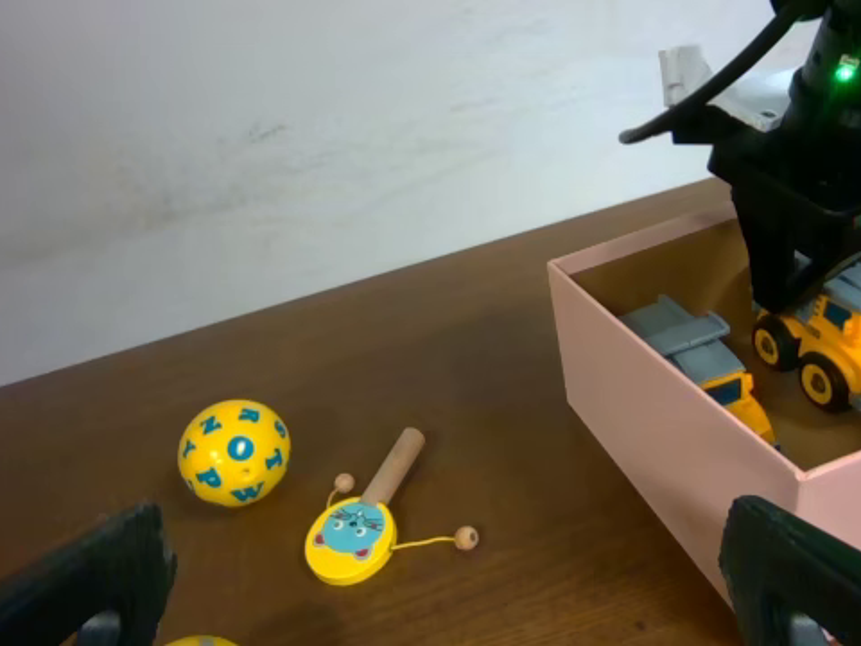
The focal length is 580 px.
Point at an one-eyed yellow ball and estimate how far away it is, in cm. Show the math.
Location: (237, 438)
Opposite edges: (197, 415), (271, 489)
Span in pixels = √((271 − 197)² + (489 − 415)²) = 105 px
True span ≈ 6.1 cm
Depth = focal length × true span ÷ span in pixels = 580 × 6.1 ÷ 105 = 33.7 cm
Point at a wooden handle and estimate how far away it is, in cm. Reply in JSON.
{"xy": [397, 465], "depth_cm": 34.6}
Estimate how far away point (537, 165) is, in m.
0.608
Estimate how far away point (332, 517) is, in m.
0.323
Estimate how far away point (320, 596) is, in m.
0.294
